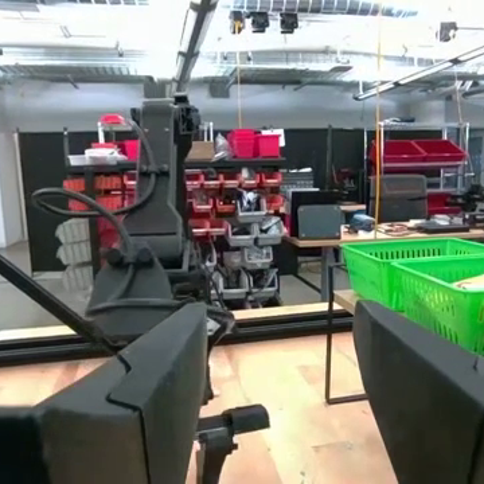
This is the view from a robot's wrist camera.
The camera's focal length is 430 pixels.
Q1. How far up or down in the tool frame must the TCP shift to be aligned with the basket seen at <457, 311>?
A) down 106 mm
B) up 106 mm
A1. A)

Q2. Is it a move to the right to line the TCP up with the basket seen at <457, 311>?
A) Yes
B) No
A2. A)

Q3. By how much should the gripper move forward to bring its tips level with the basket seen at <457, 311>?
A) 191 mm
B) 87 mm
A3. A)

